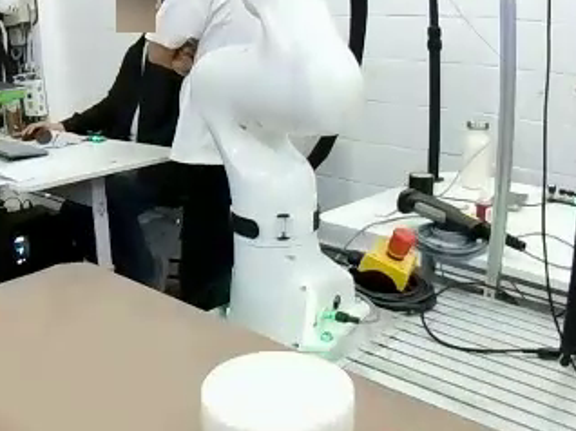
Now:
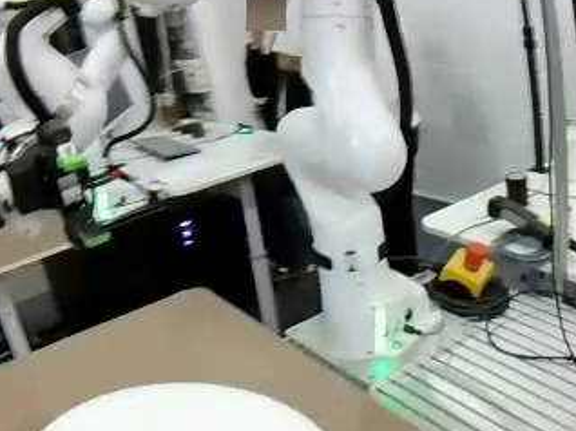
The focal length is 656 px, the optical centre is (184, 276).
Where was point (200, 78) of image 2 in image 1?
[38, 100]
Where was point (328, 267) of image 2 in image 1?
[253, 234]
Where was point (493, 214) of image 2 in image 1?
[404, 209]
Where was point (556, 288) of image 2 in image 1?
[490, 282]
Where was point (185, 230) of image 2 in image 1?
[19, 247]
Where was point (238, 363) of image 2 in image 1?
[154, 338]
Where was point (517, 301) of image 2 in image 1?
[444, 297]
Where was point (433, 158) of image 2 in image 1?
hidden
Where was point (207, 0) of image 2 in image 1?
[55, 20]
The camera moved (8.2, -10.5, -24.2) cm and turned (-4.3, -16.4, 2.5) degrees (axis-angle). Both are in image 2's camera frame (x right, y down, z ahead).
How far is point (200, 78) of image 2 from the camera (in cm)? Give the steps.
Same point in image 1: (38, 100)
Lens distortion: too large to triangulate
Depth ≈ 506.8 cm
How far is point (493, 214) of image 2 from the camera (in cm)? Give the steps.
Same point in image 1: (404, 209)
Lens distortion: too large to triangulate
Depth ≈ 122.6 cm
